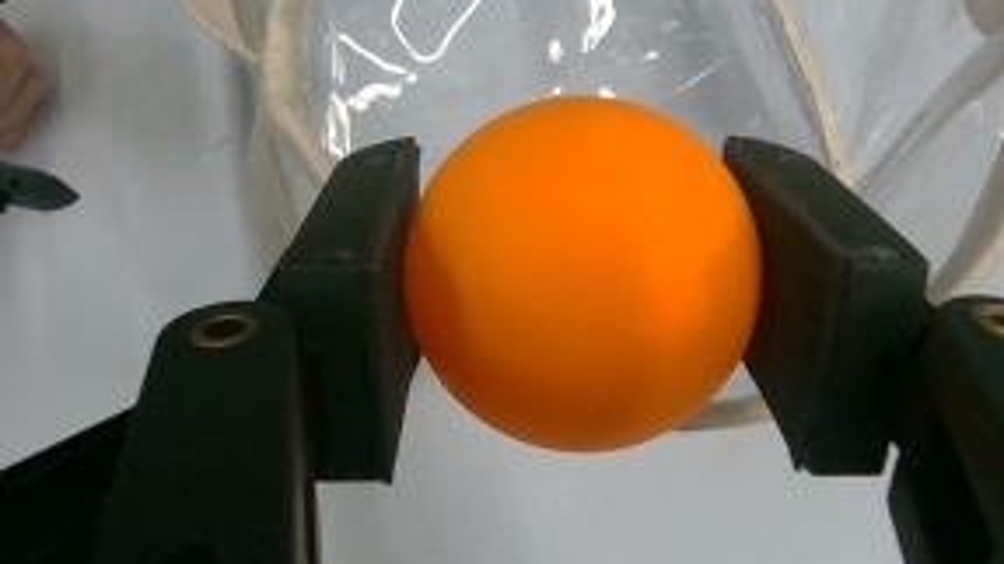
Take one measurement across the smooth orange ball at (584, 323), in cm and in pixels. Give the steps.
Physical size ≈ 4.3 cm
Opposite edges: (584, 99), (584, 450)
Size in the image = 450 − 99 = 351 px
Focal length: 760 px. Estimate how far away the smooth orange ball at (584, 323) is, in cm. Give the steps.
Distance = focal length × physical size ÷ size in the image = 760 × 4.3 ÷ 351 = 9.3 cm
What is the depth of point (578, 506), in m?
0.30
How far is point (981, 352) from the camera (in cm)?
6.8
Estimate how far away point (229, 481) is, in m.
0.06
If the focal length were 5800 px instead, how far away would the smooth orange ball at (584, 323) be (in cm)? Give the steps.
Distance = focal length × physical size ÷ size in the image = 5800 × 4.3 ÷ 351 = 71.1 cm
